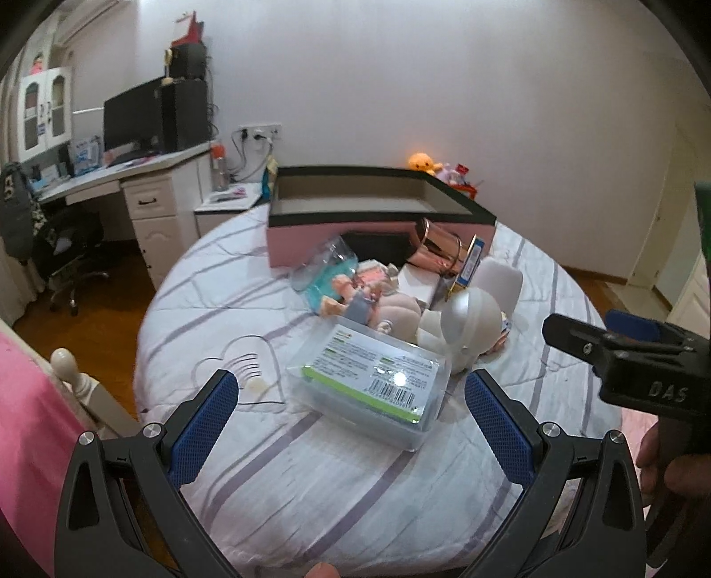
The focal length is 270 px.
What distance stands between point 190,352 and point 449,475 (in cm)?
19.8

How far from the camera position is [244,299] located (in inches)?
9.33

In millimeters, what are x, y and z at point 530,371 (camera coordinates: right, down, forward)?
(154, 67, 188)

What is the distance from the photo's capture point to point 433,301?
26.0 cm

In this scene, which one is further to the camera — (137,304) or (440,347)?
(137,304)

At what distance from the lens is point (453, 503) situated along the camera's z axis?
11.1 cm

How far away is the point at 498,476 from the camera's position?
4.76 inches

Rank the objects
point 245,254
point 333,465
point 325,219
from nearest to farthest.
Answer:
point 333,465, point 325,219, point 245,254

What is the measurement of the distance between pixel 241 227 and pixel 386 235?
20.9 centimetres

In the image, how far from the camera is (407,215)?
0.923 ft

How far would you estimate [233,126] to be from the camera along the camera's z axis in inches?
48.07

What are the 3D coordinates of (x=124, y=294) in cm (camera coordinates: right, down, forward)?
(-134.5, 1.2, 123.5)

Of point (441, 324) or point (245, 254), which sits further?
point (245, 254)

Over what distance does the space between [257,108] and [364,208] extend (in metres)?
1.238

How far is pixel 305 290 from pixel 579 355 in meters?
0.216

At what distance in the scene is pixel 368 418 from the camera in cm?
13.5

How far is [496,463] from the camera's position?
128 mm

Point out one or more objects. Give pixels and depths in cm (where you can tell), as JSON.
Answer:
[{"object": "green label", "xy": [369, 378], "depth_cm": 14.7}, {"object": "white bedpost", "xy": [67, 369]}]
